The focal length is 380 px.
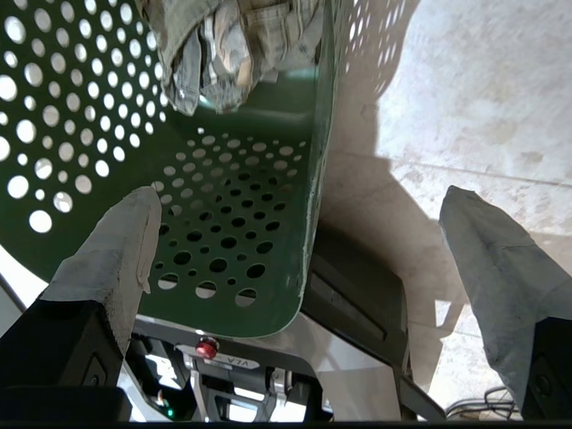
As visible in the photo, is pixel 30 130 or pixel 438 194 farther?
pixel 438 194

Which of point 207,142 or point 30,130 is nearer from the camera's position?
point 30,130

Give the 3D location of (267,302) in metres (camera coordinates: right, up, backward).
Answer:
(-0.016, -0.075, -0.326)

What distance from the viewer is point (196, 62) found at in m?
0.448

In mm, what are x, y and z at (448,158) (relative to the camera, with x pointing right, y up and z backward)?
(208, 72, -500)

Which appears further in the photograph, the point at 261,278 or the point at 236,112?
the point at 236,112

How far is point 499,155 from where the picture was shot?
0.476 m

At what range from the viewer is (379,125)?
49.8 centimetres

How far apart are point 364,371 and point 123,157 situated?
13.70 inches

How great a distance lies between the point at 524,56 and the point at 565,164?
0.145m

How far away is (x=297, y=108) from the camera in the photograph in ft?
1.578

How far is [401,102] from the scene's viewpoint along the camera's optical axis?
18.59 inches

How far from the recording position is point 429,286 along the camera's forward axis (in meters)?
0.659

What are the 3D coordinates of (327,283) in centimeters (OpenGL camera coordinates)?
(4.4, -7.5, -41.6)

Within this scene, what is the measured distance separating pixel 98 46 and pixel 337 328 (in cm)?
36.6

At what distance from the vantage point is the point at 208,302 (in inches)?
13.03

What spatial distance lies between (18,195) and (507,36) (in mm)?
495

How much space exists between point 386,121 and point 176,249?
0.304 m

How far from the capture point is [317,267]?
1.380 ft

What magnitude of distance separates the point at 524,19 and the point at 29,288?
129.0 centimetres

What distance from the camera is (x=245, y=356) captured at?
472mm
